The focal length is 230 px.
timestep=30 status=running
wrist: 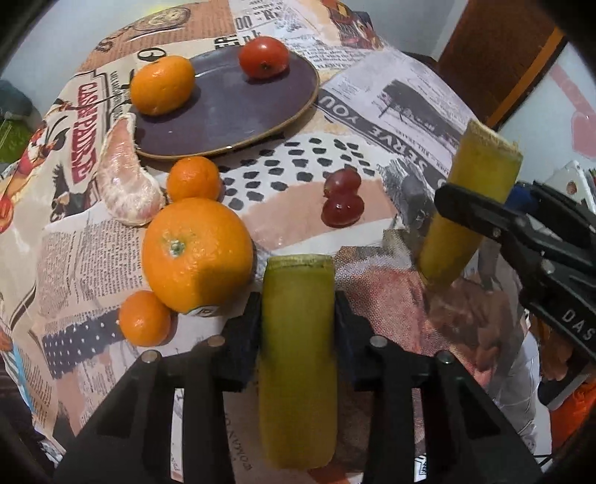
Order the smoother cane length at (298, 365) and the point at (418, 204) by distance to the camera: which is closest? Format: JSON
{"result": "smoother cane length at (298, 365)"}
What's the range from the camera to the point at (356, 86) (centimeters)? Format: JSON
{"result_cm": 21.0}
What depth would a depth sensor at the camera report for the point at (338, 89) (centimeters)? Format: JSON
{"result_cm": 20.5}
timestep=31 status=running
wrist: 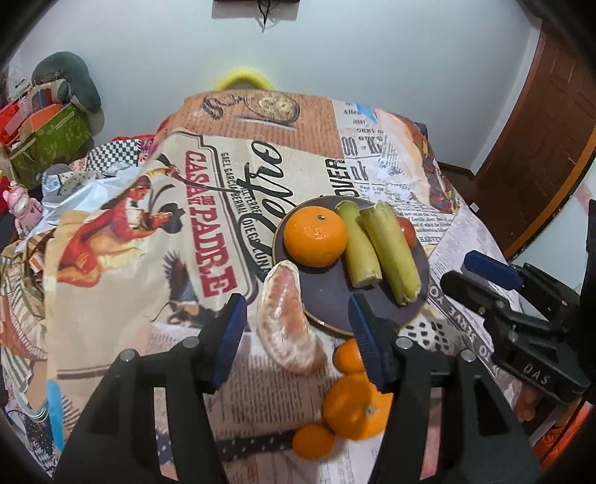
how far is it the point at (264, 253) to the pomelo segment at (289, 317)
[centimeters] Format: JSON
{"result_cm": 8.6}
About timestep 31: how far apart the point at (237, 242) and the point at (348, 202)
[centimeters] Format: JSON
{"result_cm": 14.2}
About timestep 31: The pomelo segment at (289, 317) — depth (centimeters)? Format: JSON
{"result_cm": 19.3}
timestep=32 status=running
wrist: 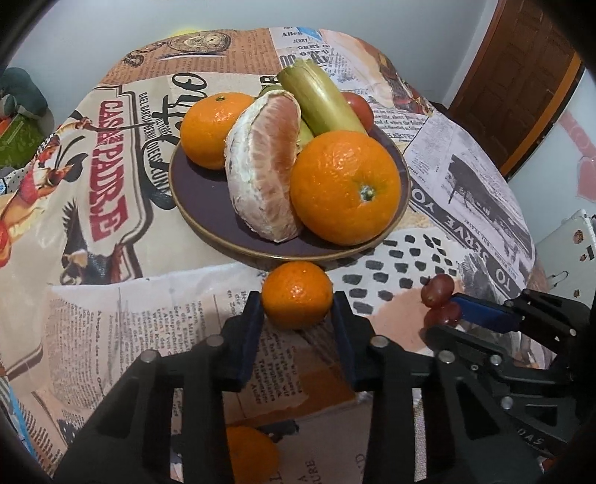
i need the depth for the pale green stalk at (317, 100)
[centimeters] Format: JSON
{"result_cm": 14.1}
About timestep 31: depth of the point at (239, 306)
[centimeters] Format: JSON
{"result_cm": 10.8}
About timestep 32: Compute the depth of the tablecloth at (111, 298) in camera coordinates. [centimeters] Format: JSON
{"result_cm": 11.3}
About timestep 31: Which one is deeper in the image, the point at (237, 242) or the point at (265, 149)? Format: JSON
{"result": "point at (265, 149)"}
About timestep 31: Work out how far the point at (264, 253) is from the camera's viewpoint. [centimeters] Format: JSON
{"result_cm": 25.3}
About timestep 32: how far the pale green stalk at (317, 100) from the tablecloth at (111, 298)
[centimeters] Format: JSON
{"result_cm": 19.9}
